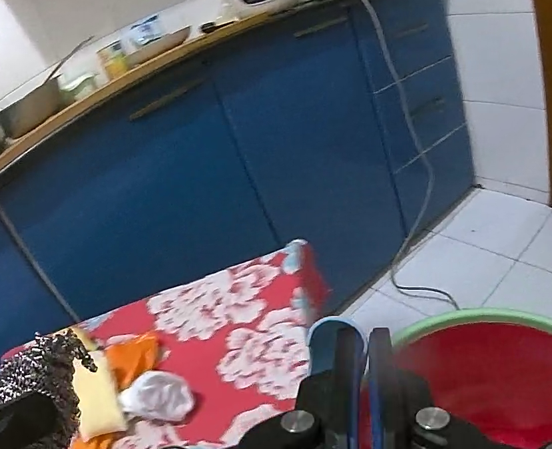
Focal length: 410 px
Prompt: does the point at (133, 327) exceed 0.8 metres in distance from the camera
Return a boolean.
Response: false

Prompt: depth check: the point at (500, 144) beyond the point at (399, 402)? Return a boolean.
Response: true

Prompt: Camera-to-point at (443, 62) range? Tell me briefly.
Response: Roughly 1.094 metres from the viewpoint.

Prompt: Tell me which of the point at (65, 154) and the point at (379, 230) is more distant from the lens. Answer in a sentence.
Response: That would be the point at (379, 230).

Prompt: What's the depth to the point at (204, 71)? Tell me briefly.
Response: Around 0.748 metres.

